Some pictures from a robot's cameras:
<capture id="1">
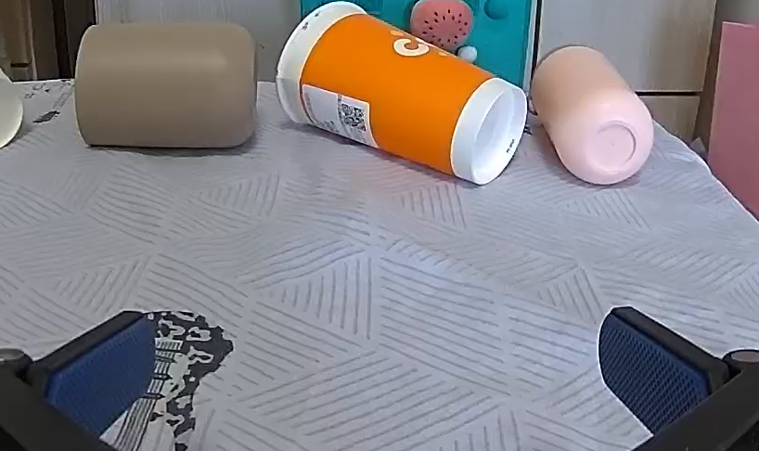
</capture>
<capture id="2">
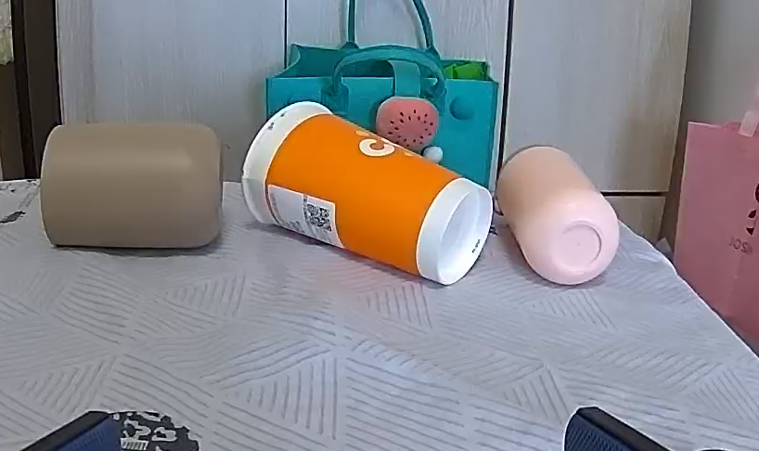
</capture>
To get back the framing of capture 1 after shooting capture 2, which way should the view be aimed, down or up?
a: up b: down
b: down
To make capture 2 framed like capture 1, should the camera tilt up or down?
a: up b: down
b: down
